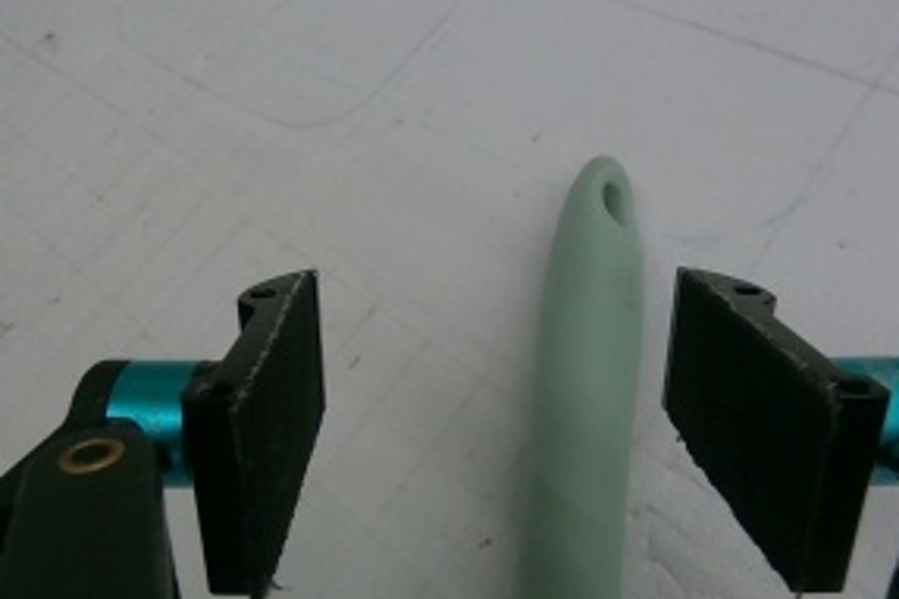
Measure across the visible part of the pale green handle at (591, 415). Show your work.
Physical size ≈ 2.2 cm
Opposite edges: (534, 411), (634, 419)
Size in pixels = √((634 − 534)² + (419 − 411)²) = 100 px
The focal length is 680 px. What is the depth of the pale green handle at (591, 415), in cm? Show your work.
Distance = focal length × physical size ÷ size in pixels = 680 × 2.2 ÷ 100 = 15.0 cm
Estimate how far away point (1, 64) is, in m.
0.295
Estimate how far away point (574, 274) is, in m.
0.167
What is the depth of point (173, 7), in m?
0.283
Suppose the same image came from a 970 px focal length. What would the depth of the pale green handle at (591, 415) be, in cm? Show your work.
Distance = focal length × physical size ÷ size in pixels = 970 × 2.2 ÷ 100 = 21.3 cm
